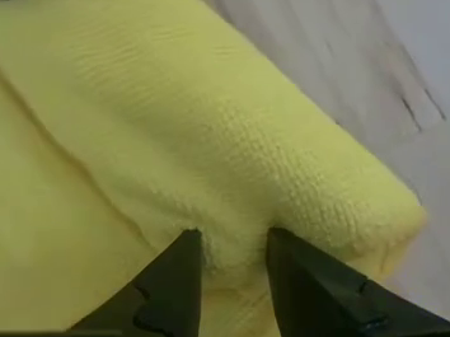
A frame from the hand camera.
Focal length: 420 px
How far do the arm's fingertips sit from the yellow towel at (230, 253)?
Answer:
0.003m
